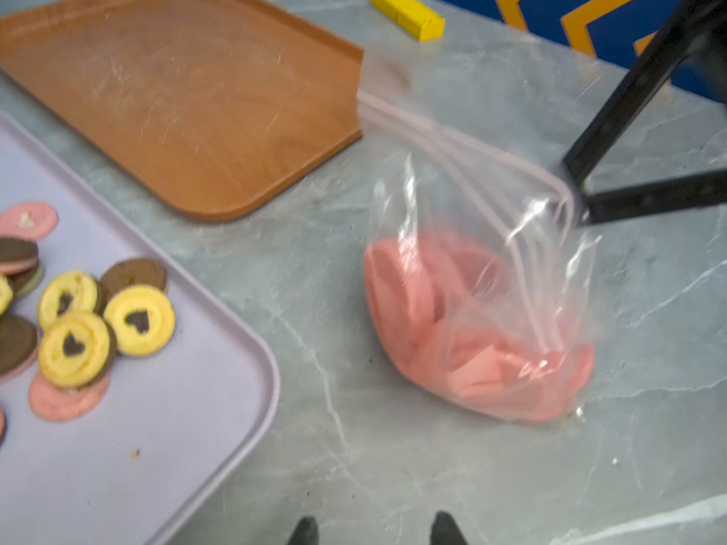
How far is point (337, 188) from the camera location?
0.288 metres

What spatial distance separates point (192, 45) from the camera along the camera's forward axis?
0.384 m

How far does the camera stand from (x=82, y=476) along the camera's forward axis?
0.557ft

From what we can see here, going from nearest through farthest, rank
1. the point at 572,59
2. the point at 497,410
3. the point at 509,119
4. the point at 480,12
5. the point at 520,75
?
the point at 497,410, the point at 509,119, the point at 520,75, the point at 572,59, the point at 480,12

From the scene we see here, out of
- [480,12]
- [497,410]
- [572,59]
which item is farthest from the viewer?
[480,12]

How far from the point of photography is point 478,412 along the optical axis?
197 millimetres

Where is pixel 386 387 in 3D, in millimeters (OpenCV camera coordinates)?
(11, 52, 203)

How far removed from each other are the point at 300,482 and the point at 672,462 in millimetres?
169

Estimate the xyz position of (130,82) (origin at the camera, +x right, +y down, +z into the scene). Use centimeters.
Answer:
(-17.7, -13.5, 34.1)

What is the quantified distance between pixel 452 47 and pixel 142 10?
0.957 ft

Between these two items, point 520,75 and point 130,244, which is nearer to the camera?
point 130,244

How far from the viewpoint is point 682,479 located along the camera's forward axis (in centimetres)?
18.2

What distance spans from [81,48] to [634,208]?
1.381ft

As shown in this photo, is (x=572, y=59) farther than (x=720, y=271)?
Yes

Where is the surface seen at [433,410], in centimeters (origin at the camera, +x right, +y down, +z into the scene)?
(3.3, 6.1, 19.7)

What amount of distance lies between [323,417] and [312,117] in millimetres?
221

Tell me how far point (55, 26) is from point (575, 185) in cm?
44.8

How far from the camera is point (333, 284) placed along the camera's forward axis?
238mm

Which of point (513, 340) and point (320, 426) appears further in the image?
point (320, 426)

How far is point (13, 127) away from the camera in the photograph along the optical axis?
0.291 meters

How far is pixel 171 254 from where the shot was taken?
24.6cm

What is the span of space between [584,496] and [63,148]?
360 millimetres

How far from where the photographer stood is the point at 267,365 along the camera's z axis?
197mm
